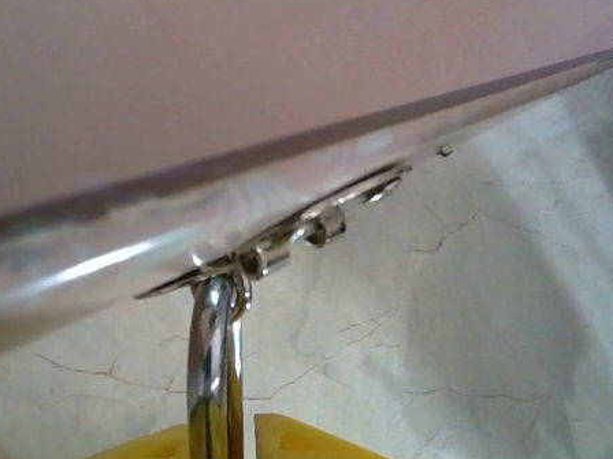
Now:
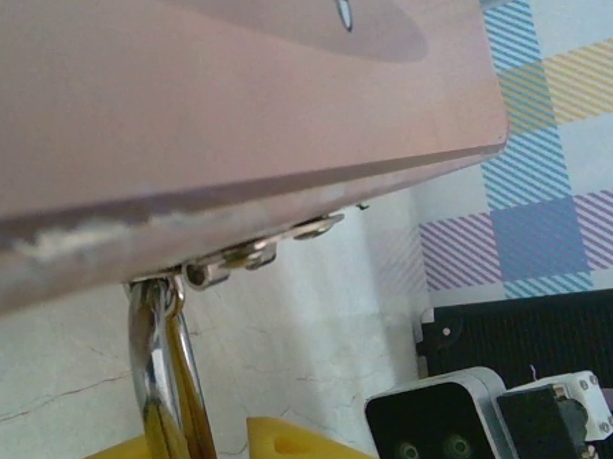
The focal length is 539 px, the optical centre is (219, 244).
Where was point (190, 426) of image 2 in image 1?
on the gripper
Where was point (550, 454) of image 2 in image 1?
out of view
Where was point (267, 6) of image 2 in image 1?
moved
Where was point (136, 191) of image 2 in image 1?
moved
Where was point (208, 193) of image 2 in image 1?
moved
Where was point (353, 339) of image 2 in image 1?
[541, 144]
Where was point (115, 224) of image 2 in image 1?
moved
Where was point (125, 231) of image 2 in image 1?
moved
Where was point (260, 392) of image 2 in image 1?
[443, 196]
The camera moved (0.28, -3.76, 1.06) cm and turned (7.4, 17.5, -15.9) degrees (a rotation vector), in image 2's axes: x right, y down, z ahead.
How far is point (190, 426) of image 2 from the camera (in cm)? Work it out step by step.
Same point in image 1: it moves with the camera, so can't triangulate
Depth: about 7.0 cm
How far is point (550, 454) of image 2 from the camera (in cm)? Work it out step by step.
Same point in image 1: out of view, so can't triangulate
Depth: about 15.6 cm
